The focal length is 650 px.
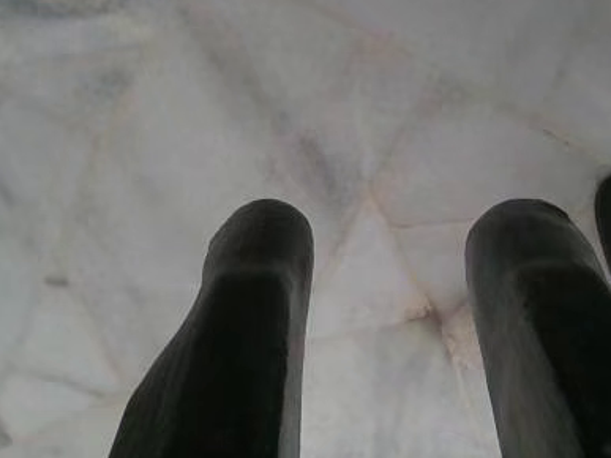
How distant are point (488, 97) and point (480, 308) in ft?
1.73

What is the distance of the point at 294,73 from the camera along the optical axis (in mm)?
638

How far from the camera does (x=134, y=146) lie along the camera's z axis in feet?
2.32

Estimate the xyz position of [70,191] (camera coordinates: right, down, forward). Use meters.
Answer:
(-0.263, -0.042, 0.744)

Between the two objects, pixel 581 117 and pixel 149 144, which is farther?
pixel 149 144

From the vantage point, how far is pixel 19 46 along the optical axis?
2.435 ft

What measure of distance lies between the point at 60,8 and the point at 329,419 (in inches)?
20.72

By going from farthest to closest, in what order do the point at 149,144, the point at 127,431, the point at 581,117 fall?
the point at 149,144 → the point at 581,117 → the point at 127,431

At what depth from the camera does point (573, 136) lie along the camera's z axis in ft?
1.86

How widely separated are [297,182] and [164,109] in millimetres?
164

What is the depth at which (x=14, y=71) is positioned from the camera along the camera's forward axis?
2.457 feet

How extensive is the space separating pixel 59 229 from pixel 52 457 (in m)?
0.28

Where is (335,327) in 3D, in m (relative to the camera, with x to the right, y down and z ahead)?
(0.031, 0.099, 0.662)

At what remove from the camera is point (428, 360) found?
0.64 meters

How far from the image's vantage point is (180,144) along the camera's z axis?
688 millimetres

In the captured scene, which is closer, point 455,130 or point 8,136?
point 455,130

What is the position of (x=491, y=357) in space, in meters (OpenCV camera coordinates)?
(0.025, 0.018, 0.088)

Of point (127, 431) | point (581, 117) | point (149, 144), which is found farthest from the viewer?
point (149, 144)

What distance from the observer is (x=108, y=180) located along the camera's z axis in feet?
2.38

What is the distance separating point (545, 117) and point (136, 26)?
1.396 ft

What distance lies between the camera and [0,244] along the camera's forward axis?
2.594 feet

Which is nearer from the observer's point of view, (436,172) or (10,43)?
(436,172)

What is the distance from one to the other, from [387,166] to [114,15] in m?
0.34
